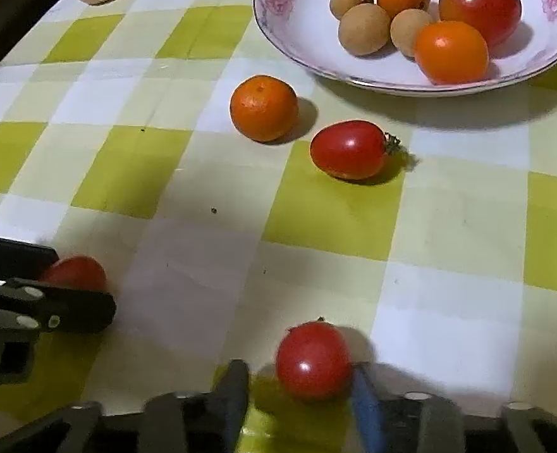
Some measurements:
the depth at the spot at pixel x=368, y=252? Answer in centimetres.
19.1 cm
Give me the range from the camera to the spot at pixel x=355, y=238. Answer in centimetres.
19.6 cm
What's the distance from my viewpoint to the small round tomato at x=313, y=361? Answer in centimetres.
13.4 cm
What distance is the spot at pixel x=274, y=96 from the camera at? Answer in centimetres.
21.5 cm
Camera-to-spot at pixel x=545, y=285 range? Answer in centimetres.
16.6 cm
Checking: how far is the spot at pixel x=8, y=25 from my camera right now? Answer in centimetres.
35.8 cm
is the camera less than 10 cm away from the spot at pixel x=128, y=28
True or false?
False
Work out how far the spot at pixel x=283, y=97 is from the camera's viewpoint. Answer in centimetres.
21.6 cm
